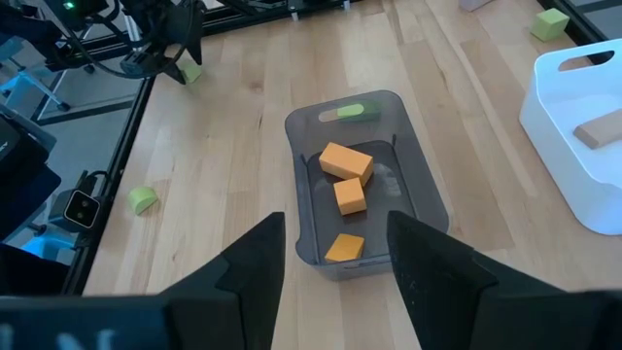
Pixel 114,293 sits 39.2 cm from the camera.
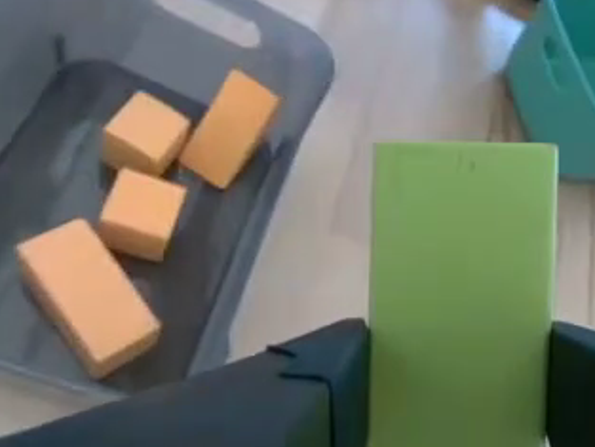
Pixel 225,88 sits 34.8 cm from the camera.
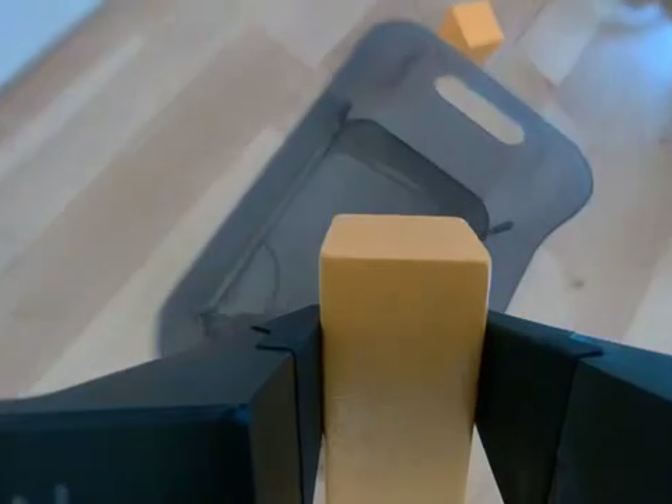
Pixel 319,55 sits 29.8 cm from the camera.
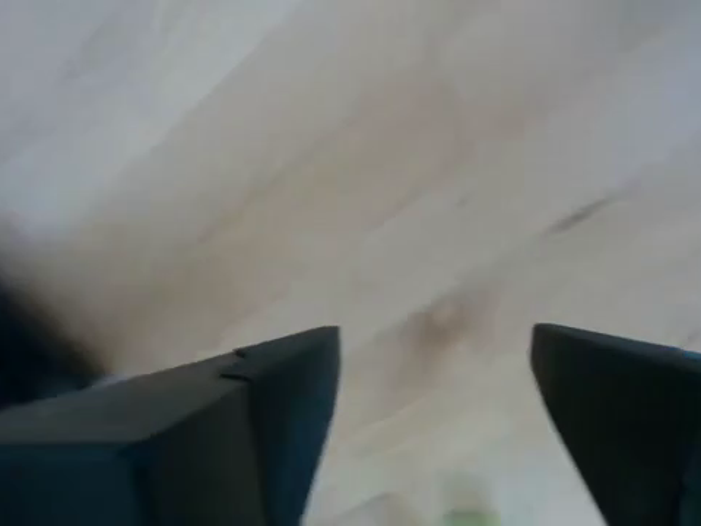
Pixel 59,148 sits 23.9 cm from the camera.
